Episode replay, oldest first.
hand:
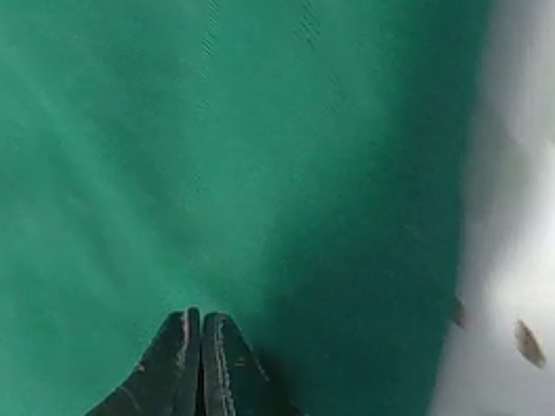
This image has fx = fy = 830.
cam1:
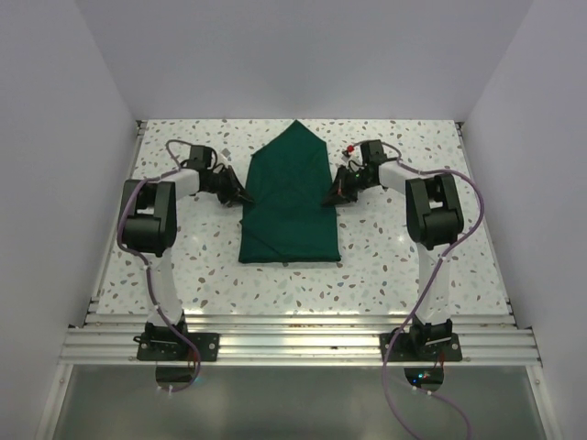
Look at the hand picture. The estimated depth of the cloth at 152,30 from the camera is 138 mm.
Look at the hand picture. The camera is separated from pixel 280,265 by 134 mm.
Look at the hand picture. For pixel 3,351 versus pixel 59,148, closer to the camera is pixel 59,148.
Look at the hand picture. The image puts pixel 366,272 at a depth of 124 mm.
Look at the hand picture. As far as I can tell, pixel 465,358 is 123 mm from the camera.
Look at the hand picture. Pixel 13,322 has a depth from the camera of 209 mm.
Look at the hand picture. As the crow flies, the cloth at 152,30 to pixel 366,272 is 54 mm.
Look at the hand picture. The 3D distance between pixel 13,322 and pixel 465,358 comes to 129 mm.
